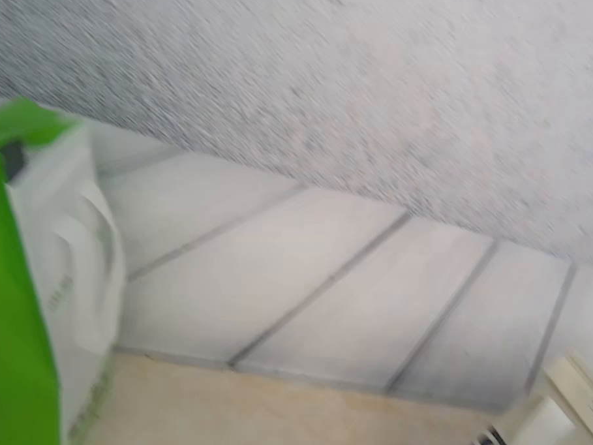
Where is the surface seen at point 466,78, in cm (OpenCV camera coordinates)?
(15.7, -11.9, 39.8)

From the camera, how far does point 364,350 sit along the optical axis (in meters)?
0.54

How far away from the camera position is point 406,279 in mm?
497

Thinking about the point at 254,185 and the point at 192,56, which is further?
the point at 254,185

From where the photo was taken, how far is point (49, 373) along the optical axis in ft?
1.10

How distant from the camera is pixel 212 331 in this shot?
0.52 m

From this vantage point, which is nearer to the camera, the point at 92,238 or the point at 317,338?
the point at 92,238

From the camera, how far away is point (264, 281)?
1.605 feet

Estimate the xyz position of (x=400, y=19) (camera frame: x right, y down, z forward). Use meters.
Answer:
(0.089, -0.150, 0.373)

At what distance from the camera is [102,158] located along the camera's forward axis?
0.43 meters

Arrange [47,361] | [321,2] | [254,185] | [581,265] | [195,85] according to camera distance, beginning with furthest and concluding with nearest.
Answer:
[581,265] > [254,185] > [195,85] > [321,2] > [47,361]

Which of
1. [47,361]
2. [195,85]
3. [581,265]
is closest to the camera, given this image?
[47,361]

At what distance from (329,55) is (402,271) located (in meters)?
0.23

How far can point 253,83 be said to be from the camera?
0.40 metres

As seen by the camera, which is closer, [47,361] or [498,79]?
[47,361]

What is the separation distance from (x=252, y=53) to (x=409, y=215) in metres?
0.21

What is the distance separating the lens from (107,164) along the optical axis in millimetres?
430

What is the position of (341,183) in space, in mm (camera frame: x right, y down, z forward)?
(49, -33, 445)

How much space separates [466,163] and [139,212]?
0.32m

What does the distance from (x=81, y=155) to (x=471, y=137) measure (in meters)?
0.33

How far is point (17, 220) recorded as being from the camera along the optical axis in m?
0.28

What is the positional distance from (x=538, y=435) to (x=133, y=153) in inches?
15.78

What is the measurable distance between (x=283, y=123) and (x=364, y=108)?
75 mm
